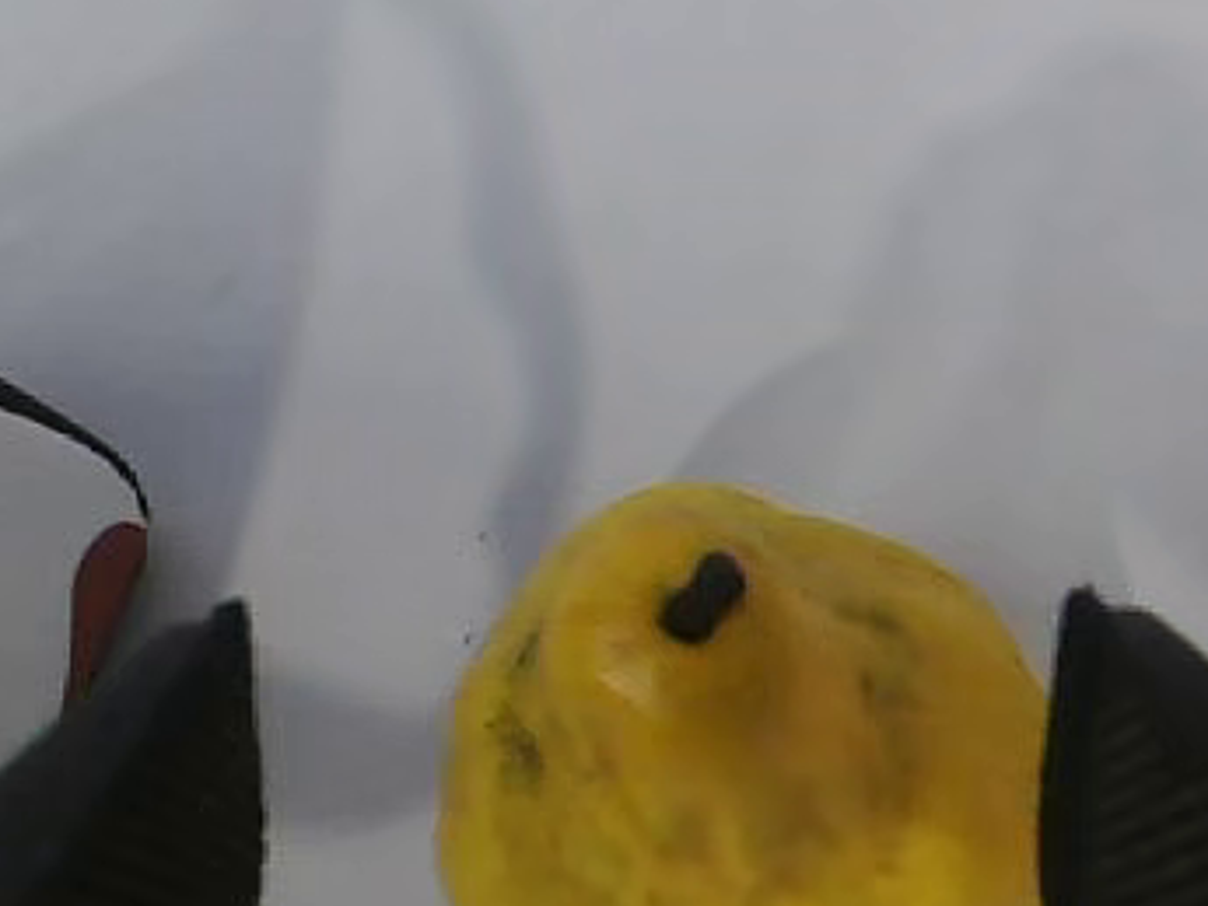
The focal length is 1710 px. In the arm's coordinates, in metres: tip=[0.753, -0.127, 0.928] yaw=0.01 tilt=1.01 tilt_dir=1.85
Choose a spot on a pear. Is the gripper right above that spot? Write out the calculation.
Pear: at (740, 788)
Spot straight below the gripper: (865, 893)
Gap right in the image ≈ -0.006 m
Gap up in the image ≈ 0.007 m
Image right, in the arm's axes = (cos(yaw), sin(yaw)) = (cos(0.01), sin(0.01)) = (1.000, 0.010)
Image up, in the arm's axes = (-sin(yaw), cos(yaw)) = (-0.010, 1.000)
Move = gap right × image right + gap up × image up = -0.006 × (1.000, 0.010) + 0.007 × (-0.010, 1.000) = (-0.006, 0.007) m
Goal = tip + move = (0.753, -0.127) + (-0.006, 0.007) = (0.747, -0.120) m
Length of the move = √((-0.006)² + 0.007²) = 0.009 m
Lined up (within 0.02 m)? 0.009 < 0.02, so yes
